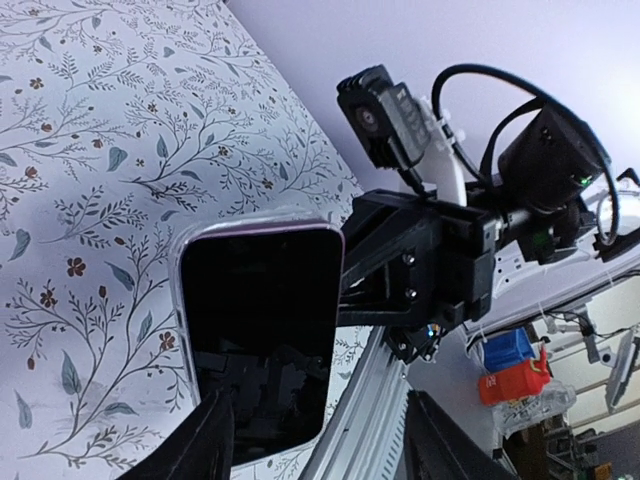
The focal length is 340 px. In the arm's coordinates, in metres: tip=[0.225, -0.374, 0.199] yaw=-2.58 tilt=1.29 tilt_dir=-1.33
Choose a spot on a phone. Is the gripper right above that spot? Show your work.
Phone: at (258, 282)
Going straight down, the gripper lands at: (123, 424)
Gap right in the picture ≈ -0.011 m (measured parallel to the ground, though from here the point appears right of the landing spot)
Gap up in the picture ≈ 0.050 m
Picture right, in the arm's axes = (cos(yaw), sin(yaw)) = (cos(-2.58), sin(-2.58)) = (-0.846, -0.533)
Picture up, in the arm's axes = (-sin(yaw), cos(yaw)) = (0.533, -0.846)
Move = gap right × picture right + gap up × picture up = -0.011 × (-0.846, -0.533) + 0.050 × (0.533, -0.846) = (0.036, -0.036) m
Goal = tip + move = (0.225, -0.374) + (0.036, -0.036) = (0.261, -0.410) m
Distance to move = √(0.036² + (-0.036)²) = 0.051 m
Lined up (within 0.02 m)? 0.051 ≥ 0.02, so no
